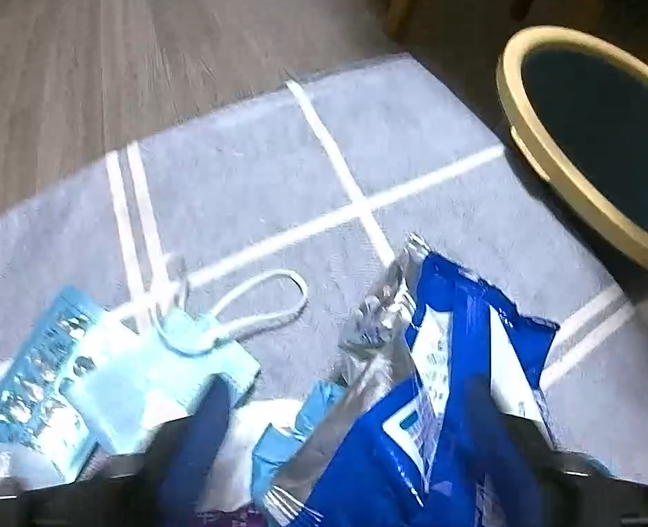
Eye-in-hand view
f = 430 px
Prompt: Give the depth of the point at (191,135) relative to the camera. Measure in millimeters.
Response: Around 254 mm

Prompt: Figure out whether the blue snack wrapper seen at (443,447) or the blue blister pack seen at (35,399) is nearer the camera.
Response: The blue snack wrapper

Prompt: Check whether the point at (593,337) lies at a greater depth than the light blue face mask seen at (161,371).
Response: Yep

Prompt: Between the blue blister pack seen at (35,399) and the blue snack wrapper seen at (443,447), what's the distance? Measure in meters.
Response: Around 0.191 m

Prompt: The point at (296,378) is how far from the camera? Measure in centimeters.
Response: Around 19.2 cm

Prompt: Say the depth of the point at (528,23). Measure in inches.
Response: Around 32.1 in

